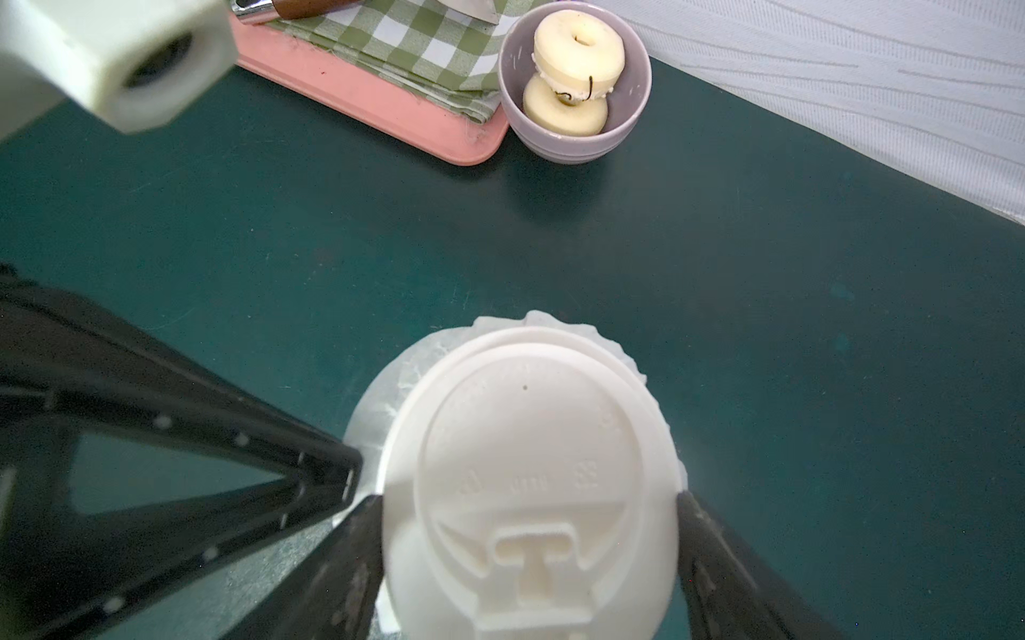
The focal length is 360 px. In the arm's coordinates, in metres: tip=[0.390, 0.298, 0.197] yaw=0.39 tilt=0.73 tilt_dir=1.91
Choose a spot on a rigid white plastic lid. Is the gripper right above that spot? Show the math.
Rigid white plastic lid: pixel (531, 483)
Where the gripper would land: (517, 517)
Error right in the picture ≈ 0.004 m
Error up in the picture ≈ 0.008 m
Picture right, in the arm's axes = (cos(yaw), sin(yaw)) = (cos(0.39), sin(0.39)) = (0.925, 0.380)
Picture up, in the arm's axes = (-sin(yaw), cos(yaw)) = (-0.380, 0.925)
Move = error right · picture right + error up · picture up = 0.004 · (0.925, 0.380) + 0.008 · (-0.380, 0.925) = (0.001, 0.009) m
New position = tip + move = (0.390, 0.298) + (0.001, 0.009) = (0.391, 0.307) m
Length of the move = √(0.001² + 0.009²) = 0.009 m
Lined up (within 0.02 m)? 0.009 < 0.02, so yes
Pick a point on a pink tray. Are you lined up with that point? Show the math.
Pink tray: pixel (283, 58)
Where the gripper would land: (517, 517)
Error right in the picture ≈ -0.215 m
Error up in the picture ≈ 0.325 m
Picture right, in the arm's axes = (cos(yaw), sin(yaw)) = (cos(0.39), sin(0.39)) = (0.925, 0.380)
Picture up, in the arm's axes = (-sin(yaw), cos(yaw)) = (-0.380, 0.925)
Move = error right · picture right + error up · picture up = -0.215 · (0.925, 0.380) + 0.325 · (-0.380, 0.925) = (-0.322, 0.219) m
New position = tip + move = (0.390, 0.298) + (-0.322, 0.219) = (0.068, 0.517) m
Length of the move = √((-0.322)² + 0.219²) = 0.389 m
Lined up (within 0.02 m)? 0.389 ≥ 0.02, so no
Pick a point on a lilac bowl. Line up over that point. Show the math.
Lilac bowl: pixel (567, 150)
Where the gripper would land: (517, 517)
Error right in the picture ≈ 0.044 m
Error up in the picture ≈ 0.214 m
Picture right, in the arm's axes = (cos(yaw), sin(yaw)) = (cos(0.39), sin(0.39)) = (0.925, 0.380)
Picture up, in the arm's axes = (-sin(yaw), cos(yaw)) = (-0.380, 0.925)
Move = error right · picture right + error up · picture up = 0.044 · (0.925, 0.380) + 0.214 · (-0.380, 0.925) = (-0.041, 0.215) m
New position = tip + move = (0.390, 0.298) + (-0.041, 0.215) = (0.349, 0.513) m
Length of the move = √((-0.041)² + 0.215²) = 0.219 m
Lined up before the move (within 0.02 m)? 0.219 ≥ 0.02, so no
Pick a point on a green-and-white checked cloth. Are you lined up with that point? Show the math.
Green-and-white checked cloth: pixel (422, 45)
Where the gripper would land: (517, 517)
Error right in the picture ≈ -0.087 m
Error up in the picture ≈ 0.346 m
Picture right, in the arm's axes = (cos(yaw), sin(yaw)) = (cos(0.39), sin(0.39)) = (0.925, 0.380)
Picture up, in the arm's axes = (-sin(yaw), cos(yaw)) = (-0.380, 0.925)
Move = error right · picture right + error up · picture up = -0.087 · (0.925, 0.380) + 0.346 · (-0.380, 0.925) = (-0.212, 0.287) m
New position = tip + move = (0.390, 0.298) + (-0.212, 0.287) = (0.178, 0.585) m
Length of the move = √((-0.212)² + 0.287²) = 0.357 m
Lined up (within 0.02 m)? 0.357 ≥ 0.02, so no
